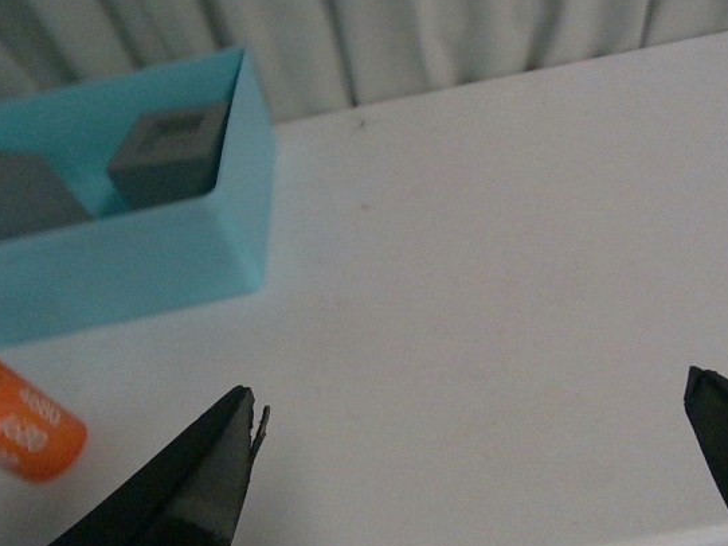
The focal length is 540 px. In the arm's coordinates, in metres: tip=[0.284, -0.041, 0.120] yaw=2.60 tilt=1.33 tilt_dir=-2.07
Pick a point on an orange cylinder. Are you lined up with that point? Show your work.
Orange cylinder: at (26, 435)
Going straight down, the gripper lands: below the image
Offset right in the image ≈ -0.267 m
Offset up in the image ≈ 0.101 m
Image right, in the arm's axes = (cos(yaw), sin(yaw)) = (cos(2.60), sin(2.60)) = (-0.857, 0.516)
Image up, in the arm's axes = (-sin(yaw), cos(yaw)) = (-0.516, -0.857)
Move = offset right * image right + offset up * image up = -0.267 * (-0.857, 0.516) + 0.101 * (-0.516, -0.857) = (0.177, -0.224) m
New position = tip + move = (0.284, -0.041) + (0.177, -0.224) = (0.461, -0.265) m
Length of the move = sqrt(0.177^2 + (-0.224)^2) = 0.285 m
Lined up (within 0.02 m)? 0.285 >= 0.02, so no
